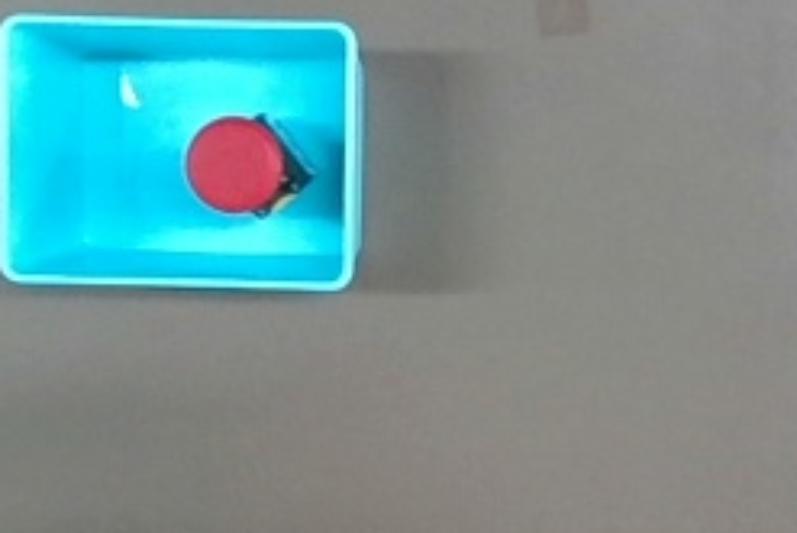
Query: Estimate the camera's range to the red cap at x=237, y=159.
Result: The camera is 0.500 meters from the red cap at x=237, y=159.
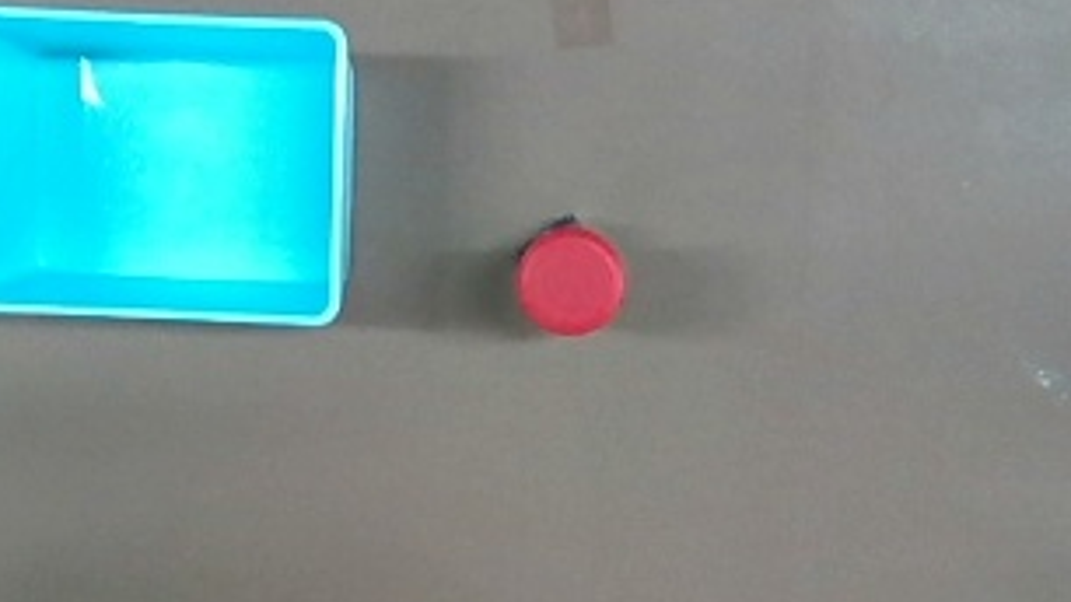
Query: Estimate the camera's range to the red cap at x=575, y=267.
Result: The camera is 0.480 meters from the red cap at x=575, y=267.
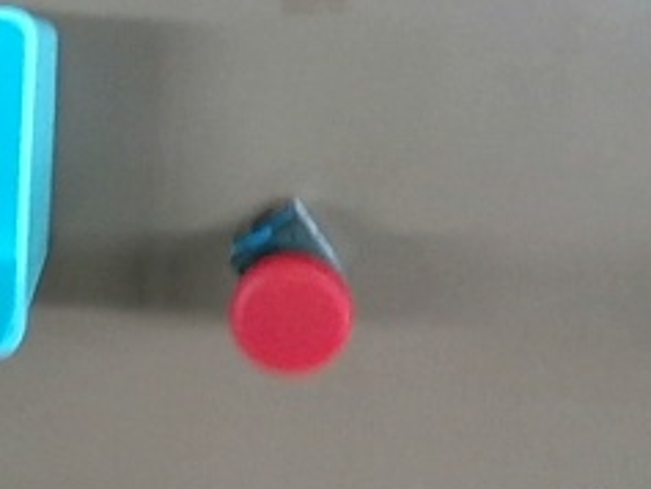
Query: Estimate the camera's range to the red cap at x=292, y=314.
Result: The camera is 0.323 meters from the red cap at x=292, y=314.
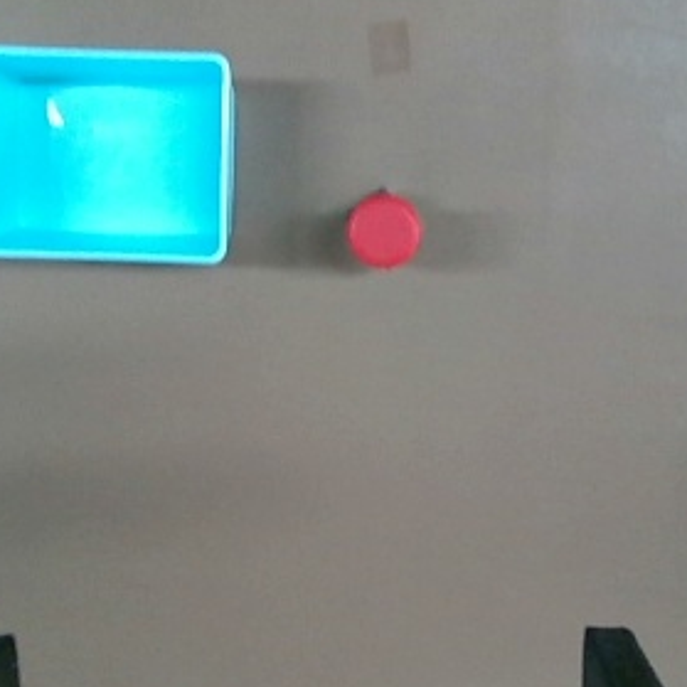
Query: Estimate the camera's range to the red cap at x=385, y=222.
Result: The camera is 0.500 meters from the red cap at x=385, y=222.
